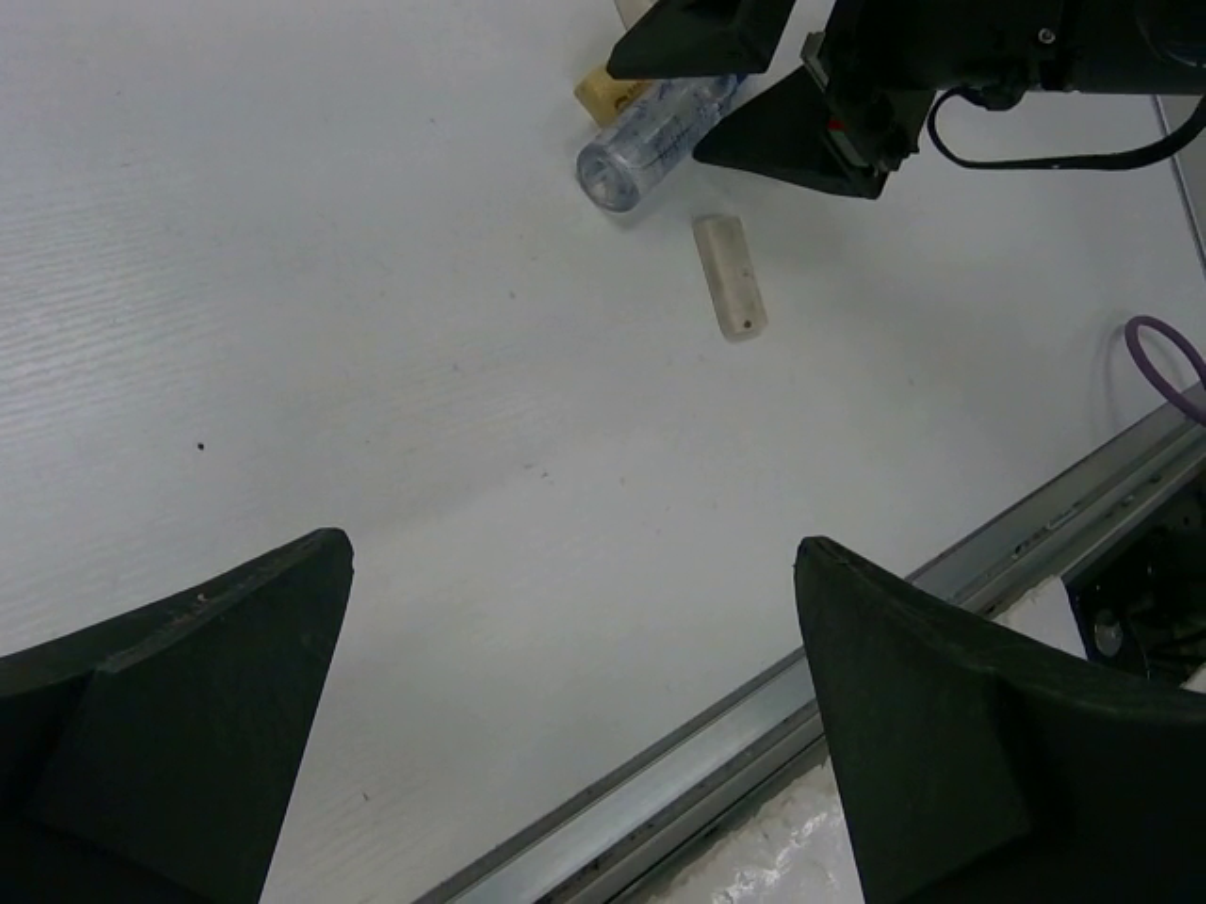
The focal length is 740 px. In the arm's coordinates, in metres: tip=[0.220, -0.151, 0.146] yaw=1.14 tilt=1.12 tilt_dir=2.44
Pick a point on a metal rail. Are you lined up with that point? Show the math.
Metal rail: at (975, 564)
Spot straight below the gripper: (401, 563)
Offset right in the picture ≈ 0.323 m
Offset up in the picture ≈ 0.008 m
Picture right, in the arm's axes = (cos(yaw), sin(yaw)) = (cos(1.14), sin(1.14)) = (0.418, 0.909)
Picture up, in the arm's axes = (-sin(yaw), cos(yaw)) = (-0.909, 0.418)
Move = offset right × picture right + offset up × picture up = 0.323 × (0.418, 0.909) + 0.008 × (-0.909, 0.418) = (0.128, 0.297) m
Goal = tip + move = (0.220, -0.151) + (0.128, 0.297) = (0.348, 0.146) m
Length of the move = √(0.128² + 0.297²) = 0.323 m
Lined up (within 0.02 m)? 0.323 ≥ 0.02, so no
